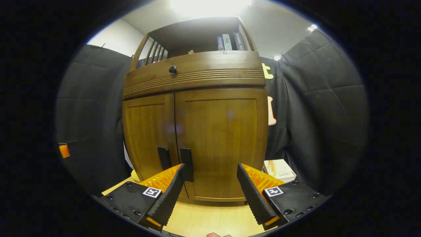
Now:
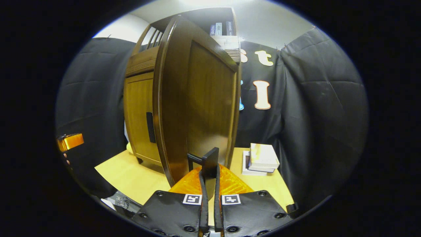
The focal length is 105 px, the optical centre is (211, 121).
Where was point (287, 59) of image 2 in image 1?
[286, 69]
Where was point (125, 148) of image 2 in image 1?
[128, 176]
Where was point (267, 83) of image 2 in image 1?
[270, 98]
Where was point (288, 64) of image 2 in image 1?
[288, 75]
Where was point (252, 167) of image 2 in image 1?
hidden
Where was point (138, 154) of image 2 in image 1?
hidden
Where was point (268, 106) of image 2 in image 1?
[274, 121]
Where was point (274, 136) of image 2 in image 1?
[281, 149]
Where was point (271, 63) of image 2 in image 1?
[272, 75]
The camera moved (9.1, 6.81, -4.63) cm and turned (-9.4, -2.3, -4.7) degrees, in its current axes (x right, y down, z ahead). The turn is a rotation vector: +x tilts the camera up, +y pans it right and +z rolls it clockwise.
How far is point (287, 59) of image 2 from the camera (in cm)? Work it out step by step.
Match in image 1: (286, 69)
Lens distortion: too large to triangulate
Depth ≈ 69.4 cm
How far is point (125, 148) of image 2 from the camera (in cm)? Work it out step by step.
Match in image 1: (128, 176)
Lens distortion: too large to triangulate
Depth ≈ 81.0 cm
